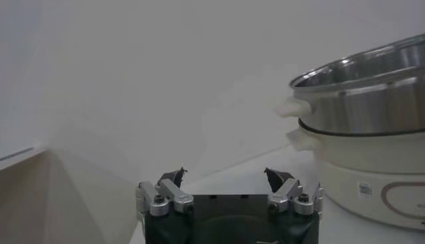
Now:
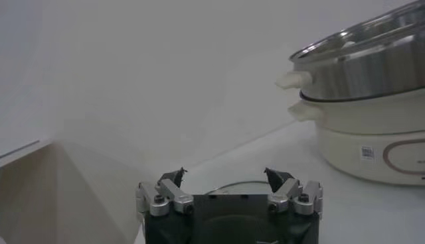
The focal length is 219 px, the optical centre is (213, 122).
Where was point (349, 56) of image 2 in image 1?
[350, 91]
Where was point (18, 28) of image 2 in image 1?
[22, 35]
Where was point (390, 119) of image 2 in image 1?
[390, 158]
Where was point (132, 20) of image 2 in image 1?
[136, 34]
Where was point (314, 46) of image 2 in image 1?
[315, 72]
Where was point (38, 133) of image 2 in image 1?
[33, 139]
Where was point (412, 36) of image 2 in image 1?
[414, 78]
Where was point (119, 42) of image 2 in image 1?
[122, 54]
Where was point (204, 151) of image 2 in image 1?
[200, 167]
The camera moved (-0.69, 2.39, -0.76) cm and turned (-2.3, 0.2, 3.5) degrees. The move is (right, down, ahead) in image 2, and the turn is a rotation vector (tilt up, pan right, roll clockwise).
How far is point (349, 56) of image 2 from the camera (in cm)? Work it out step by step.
Same point in image 1: (350, 91)
Lens distortion: small
With the camera's turn undone = (350, 91) rotated by (2.3, -0.2, -3.5) degrees = (348, 74)
Shift in y = 74 - 56 = 18 px
Pixels from centre = 74 - 122 = -48 px
Depth = (focal length * move down - pixels from centre * move ahead) / shift = (219 * 2.39 - (-48) * (-0.76)) / 18 = (523.41 - 36.48) / 18 = 486.93 / 18 = 27.1 cm
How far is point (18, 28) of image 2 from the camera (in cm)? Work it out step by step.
Same point in image 1: (22, 35)
Lens distortion: small
With the camera's turn undone = (22, 35) rotated by (2.3, -0.2, -3.5) degrees = (12, 37)
Shift in y = 37 - 28 = 9 px, too small to triangulate
Depth ≈ 56.2 cm
